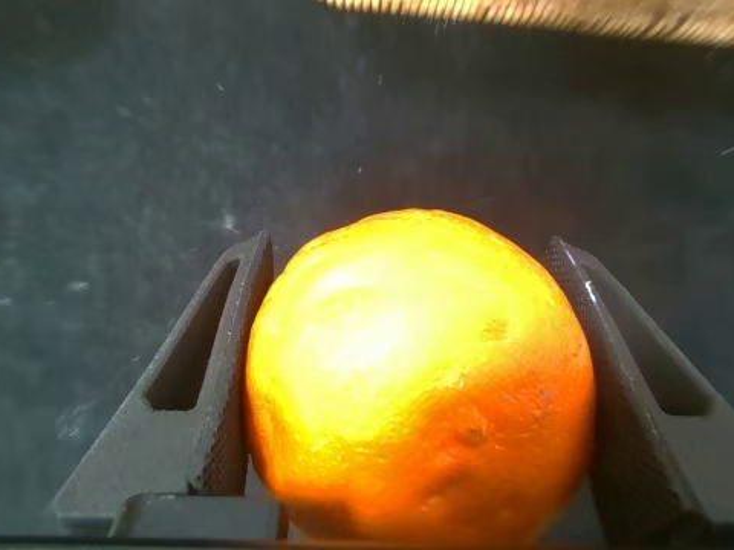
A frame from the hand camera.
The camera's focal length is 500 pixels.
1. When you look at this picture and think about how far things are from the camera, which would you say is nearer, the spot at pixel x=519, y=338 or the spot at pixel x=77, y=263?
spot at pixel x=519, y=338
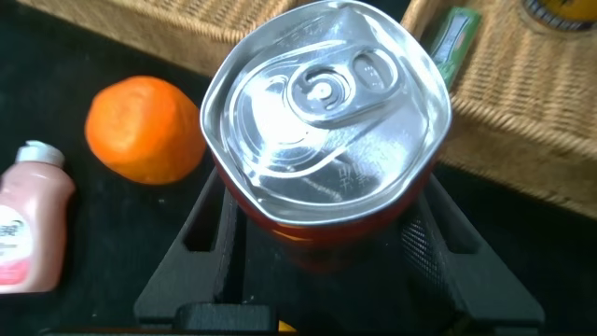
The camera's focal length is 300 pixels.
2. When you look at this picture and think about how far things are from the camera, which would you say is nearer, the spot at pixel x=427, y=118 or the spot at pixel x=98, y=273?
spot at pixel x=427, y=118
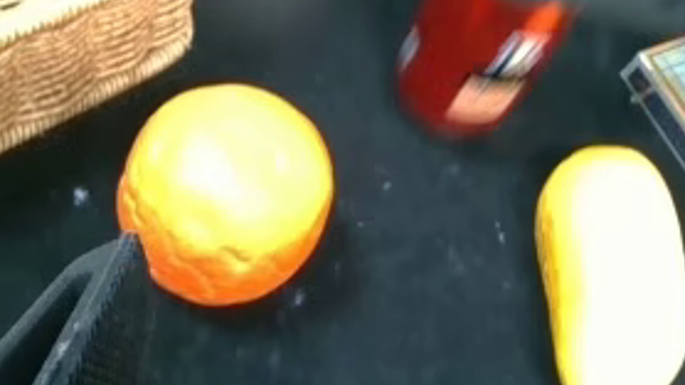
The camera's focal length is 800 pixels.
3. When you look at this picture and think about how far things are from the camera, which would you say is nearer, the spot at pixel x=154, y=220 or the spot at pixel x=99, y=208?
spot at pixel x=154, y=220
